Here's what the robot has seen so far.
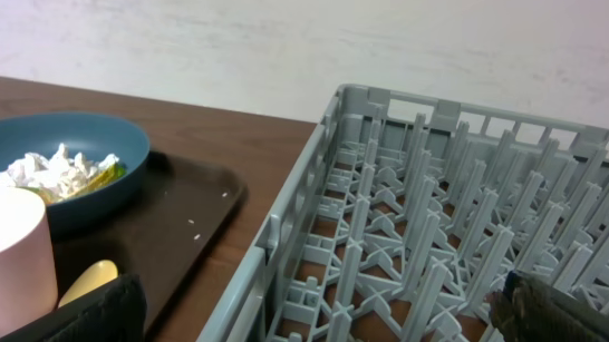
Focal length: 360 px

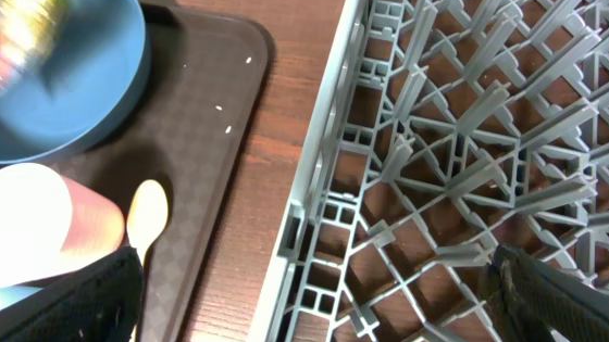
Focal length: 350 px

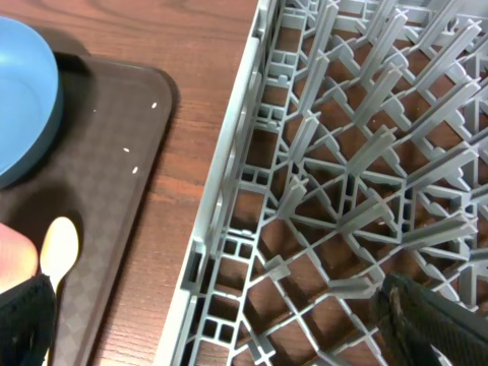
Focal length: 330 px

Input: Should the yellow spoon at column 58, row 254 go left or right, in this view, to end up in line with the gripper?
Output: right
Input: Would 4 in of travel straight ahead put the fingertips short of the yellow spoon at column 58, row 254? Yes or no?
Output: yes
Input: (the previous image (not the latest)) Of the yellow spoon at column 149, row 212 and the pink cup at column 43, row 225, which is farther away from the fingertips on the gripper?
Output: yellow spoon
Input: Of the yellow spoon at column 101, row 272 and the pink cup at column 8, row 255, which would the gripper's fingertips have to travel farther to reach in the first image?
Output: yellow spoon
